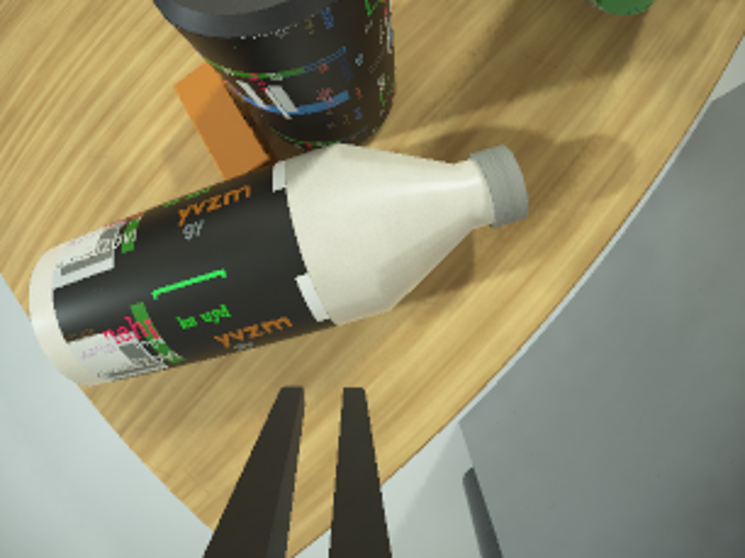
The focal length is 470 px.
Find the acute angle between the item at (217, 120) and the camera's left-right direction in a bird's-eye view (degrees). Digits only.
57
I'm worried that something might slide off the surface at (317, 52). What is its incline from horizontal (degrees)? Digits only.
90
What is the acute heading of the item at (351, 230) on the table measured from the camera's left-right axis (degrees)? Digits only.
16
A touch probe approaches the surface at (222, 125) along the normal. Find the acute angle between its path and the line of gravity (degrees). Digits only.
0
